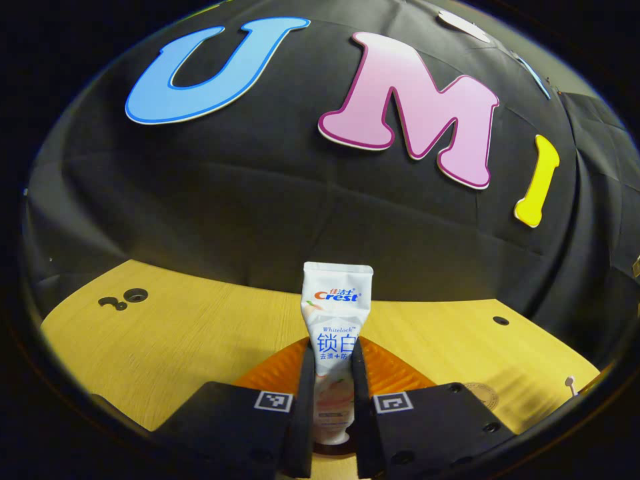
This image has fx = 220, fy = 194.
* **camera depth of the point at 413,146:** 284 mm
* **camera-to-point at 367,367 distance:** 93 mm
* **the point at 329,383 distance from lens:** 99 mm
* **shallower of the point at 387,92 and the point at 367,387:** the point at 367,387
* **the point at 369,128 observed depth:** 271 mm
